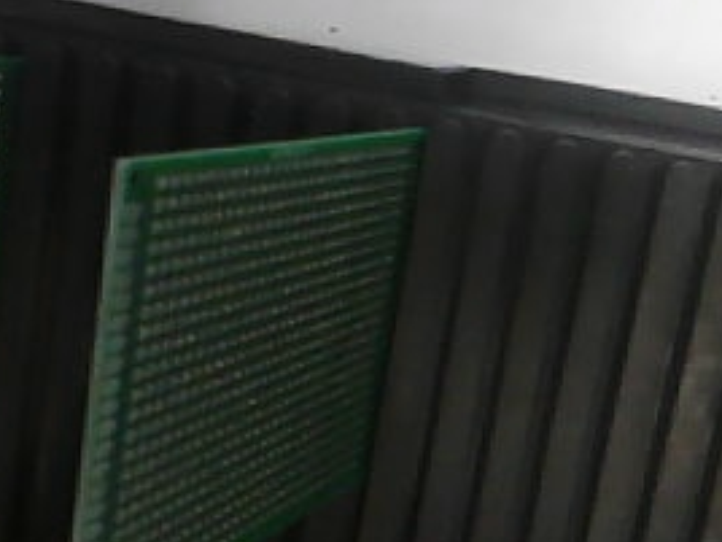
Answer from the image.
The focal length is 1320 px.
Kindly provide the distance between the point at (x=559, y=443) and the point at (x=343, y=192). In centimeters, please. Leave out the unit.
5.9
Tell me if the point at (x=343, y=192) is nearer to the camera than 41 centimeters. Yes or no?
yes
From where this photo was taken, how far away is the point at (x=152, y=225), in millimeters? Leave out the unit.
149
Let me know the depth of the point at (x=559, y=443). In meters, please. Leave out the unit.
0.216
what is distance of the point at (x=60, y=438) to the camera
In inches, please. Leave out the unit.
8.9
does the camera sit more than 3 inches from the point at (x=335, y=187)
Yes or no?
yes
